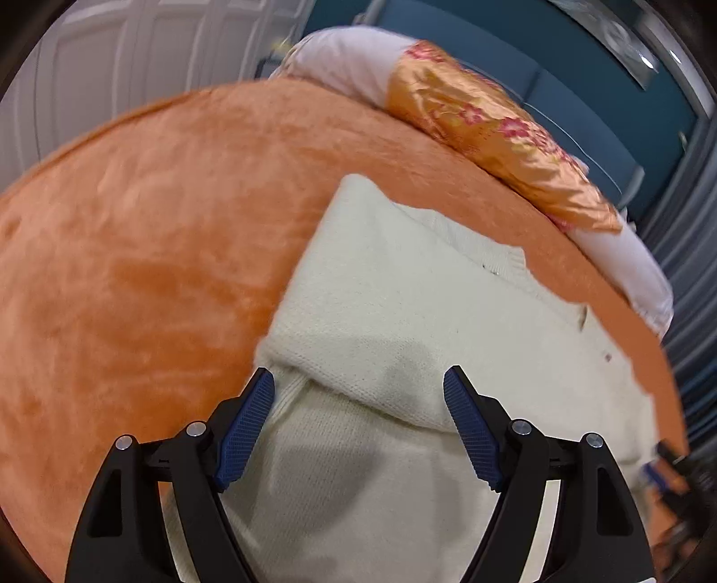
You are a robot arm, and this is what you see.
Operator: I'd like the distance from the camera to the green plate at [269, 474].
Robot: green plate not found
Operator: Point to a bed.
Robot: [148, 250]
